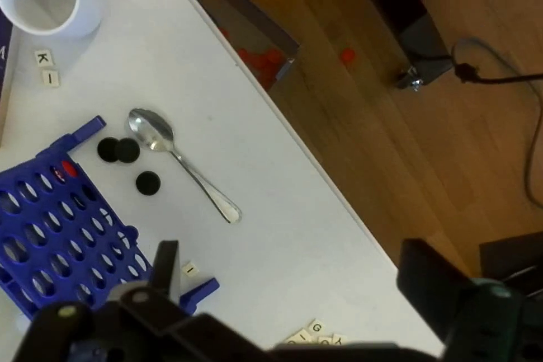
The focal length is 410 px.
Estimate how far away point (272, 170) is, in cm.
51.6
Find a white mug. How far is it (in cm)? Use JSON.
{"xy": [44, 17], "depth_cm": 43.8}
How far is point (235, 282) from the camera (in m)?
0.569
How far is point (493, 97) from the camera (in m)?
1.022
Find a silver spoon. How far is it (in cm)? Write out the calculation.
Position in the image: (151, 127)
Edges: (132, 110), (240, 219)
Size in pixels = √((240 - 132)² + (219 - 110)²) = 153 px
Real size ≈ 19.3 cm
Depth = focal length · real size / size in pixels = 410 · 19.3 / 153 = 51.7 cm
